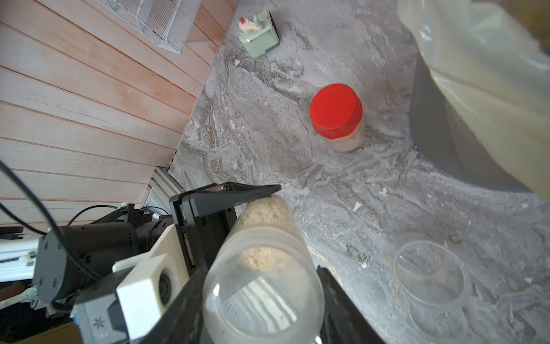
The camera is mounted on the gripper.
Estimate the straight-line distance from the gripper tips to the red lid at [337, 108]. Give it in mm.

My estimate: 236 millimetres.

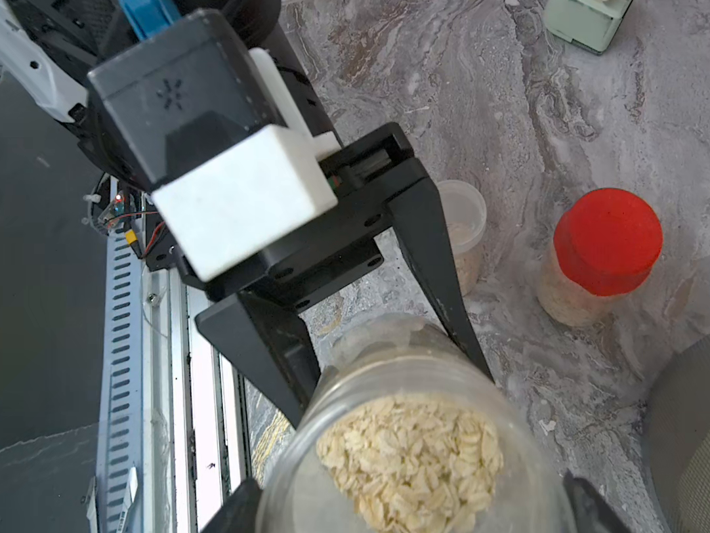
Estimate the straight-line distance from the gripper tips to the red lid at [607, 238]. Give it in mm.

My estimate: 256 millimetres.

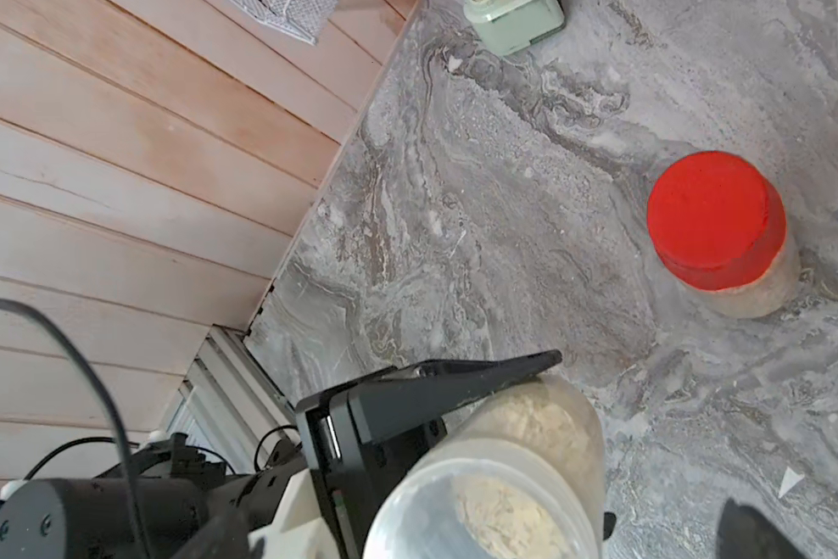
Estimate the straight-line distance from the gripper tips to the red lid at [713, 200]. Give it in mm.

My estimate: 249 millimetres.

